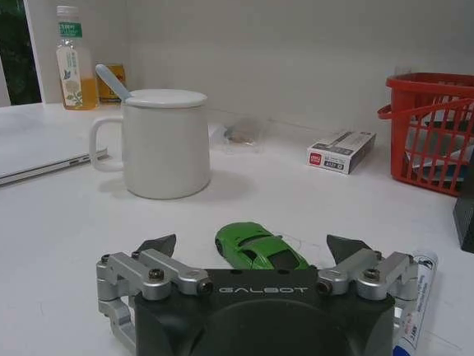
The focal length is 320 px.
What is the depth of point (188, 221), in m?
0.277
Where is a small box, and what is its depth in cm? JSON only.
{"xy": [337, 152], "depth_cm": 39.5}
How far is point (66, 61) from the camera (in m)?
0.639
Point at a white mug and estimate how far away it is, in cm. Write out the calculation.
Pixel: (164, 165)
Edge pixels: (90, 144), (208, 144)
Size in the image = 208 - 90 = 118 px
Real size ≈ 11.2 cm
Depth = focal length · real size / size in the image = 320 · 11.2 / 118 = 30.4 cm
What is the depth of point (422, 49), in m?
0.456
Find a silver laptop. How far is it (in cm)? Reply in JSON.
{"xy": [18, 148], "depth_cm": 41.0}
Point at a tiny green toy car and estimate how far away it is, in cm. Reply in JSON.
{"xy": [248, 246], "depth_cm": 20.9}
